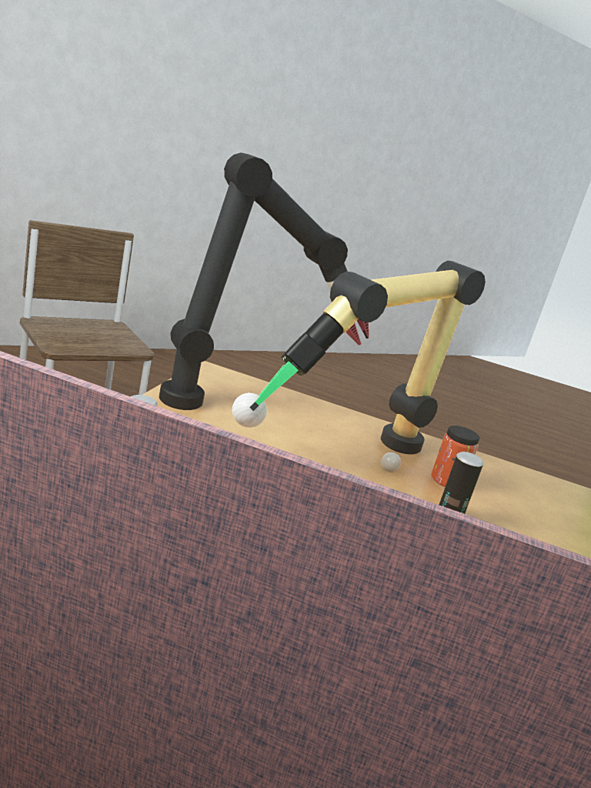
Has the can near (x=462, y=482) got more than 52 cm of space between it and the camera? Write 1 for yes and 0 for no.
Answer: 1
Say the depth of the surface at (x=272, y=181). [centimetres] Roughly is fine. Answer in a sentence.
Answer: In camera coordinates, the surface at (x=272, y=181) has a depth of 137 cm.
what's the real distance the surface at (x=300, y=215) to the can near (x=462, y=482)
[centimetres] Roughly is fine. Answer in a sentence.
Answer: Taking depth into account, the surface at (x=300, y=215) and the can near (x=462, y=482) are 67 cm apart.
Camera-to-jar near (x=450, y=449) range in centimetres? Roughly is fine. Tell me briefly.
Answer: The jar near (x=450, y=449) sits 141 cm from the camera.
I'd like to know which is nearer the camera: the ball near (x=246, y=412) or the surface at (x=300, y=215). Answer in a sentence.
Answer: Of the ball near (x=246, y=412) and the surface at (x=300, y=215), nearest the camera position is the ball near (x=246, y=412).
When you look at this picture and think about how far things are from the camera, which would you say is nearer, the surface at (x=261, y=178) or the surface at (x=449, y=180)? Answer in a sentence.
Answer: Of the surface at (x=261, y=178) and the surface at (x=449, y=180), the lower depth value goes to the surface at (x=261, y=178).
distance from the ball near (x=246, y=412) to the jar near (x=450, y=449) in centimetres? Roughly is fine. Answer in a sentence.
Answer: The vector from the ball near (x=246, y=412) to the jar near (x=450, y=449) has a length of 47 cm.
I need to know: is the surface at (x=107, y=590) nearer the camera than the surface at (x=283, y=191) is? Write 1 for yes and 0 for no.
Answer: 1
